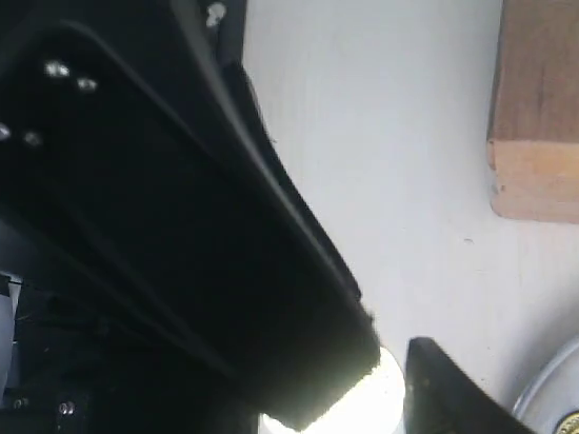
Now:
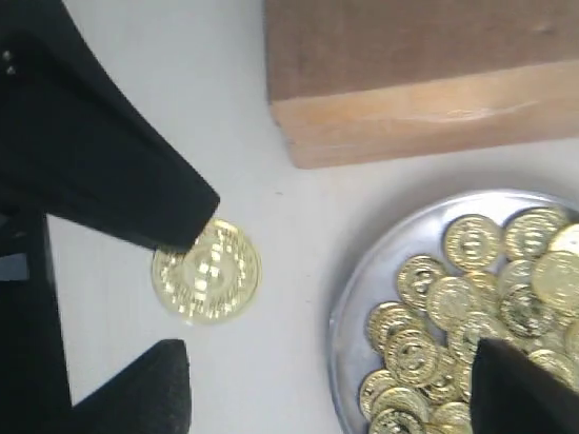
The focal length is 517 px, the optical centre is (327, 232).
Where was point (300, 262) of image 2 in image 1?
[480, 330]
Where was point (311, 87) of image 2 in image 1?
[548, 131]
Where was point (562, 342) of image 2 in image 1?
out of view
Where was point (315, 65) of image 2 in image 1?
[560, 103]
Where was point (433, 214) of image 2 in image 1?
out of view
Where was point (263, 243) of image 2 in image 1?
[439, 297]
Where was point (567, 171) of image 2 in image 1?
out of view
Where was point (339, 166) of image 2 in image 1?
[552, 223]
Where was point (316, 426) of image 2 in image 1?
out of view
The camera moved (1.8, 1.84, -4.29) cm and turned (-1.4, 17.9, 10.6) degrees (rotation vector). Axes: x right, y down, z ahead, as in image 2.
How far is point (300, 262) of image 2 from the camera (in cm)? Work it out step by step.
In image 1: (480, 330)
Lens distortion: small
Corrected for the turn = (480, 330) rotated by (1.4, -17.9, -10.6) degrees = (328, 299)
Shift in y = 299 - 262 = 37 px
Pixels from centre = 299 - 232 = 67 px
Depth = (focal length · move down - pixels from centre · move ahead) / shift = (517 · 1.84 - 67 · (-4.29)) / 37 = (951.28 - (-287.43)) / 37 = 1238.71 / 37 = 33.5 cm
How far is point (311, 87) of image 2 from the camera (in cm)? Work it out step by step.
In image 1: (548, 131)
Lens distortion: small
Corrected for the turn = (548, 131) rotated by (1.4, -17.9, -10.6) degrees = (355, 103)
Shift in x = 355 - 311 = 44 px
Pixels from centre = 355 - 327 = 28 px
Depth = (focal length · move right - pixels from centre · move ahead) / shift = (517 · 1.8 - 28 · (-4.29)) / 44 = (930.6 - (-120.12)) / 44 = 1050.72 / 44 = 23.9 cm
